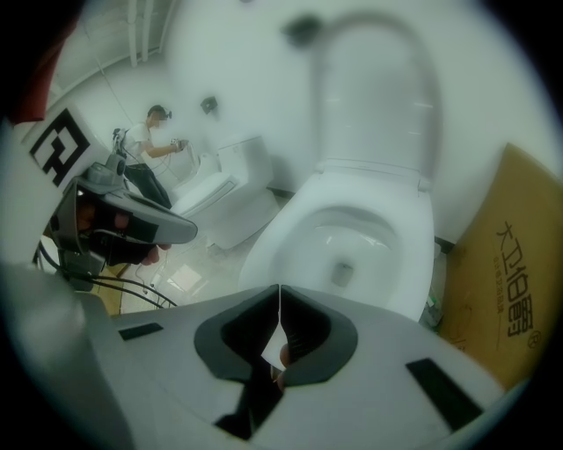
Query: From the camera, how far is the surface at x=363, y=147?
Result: 33.6 cm
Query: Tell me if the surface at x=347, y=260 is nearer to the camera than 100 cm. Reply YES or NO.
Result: YES
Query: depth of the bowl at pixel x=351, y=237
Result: 40.7 cm
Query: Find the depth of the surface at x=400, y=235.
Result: 21.2 cm
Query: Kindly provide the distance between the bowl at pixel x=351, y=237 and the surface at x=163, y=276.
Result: 134.6 cm
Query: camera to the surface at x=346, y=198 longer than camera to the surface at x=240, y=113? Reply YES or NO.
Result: NO
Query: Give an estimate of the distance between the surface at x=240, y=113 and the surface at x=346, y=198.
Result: 109.4 cm
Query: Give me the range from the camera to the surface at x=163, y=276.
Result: 83.3 cm
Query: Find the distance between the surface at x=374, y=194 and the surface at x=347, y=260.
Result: 25.9 cm
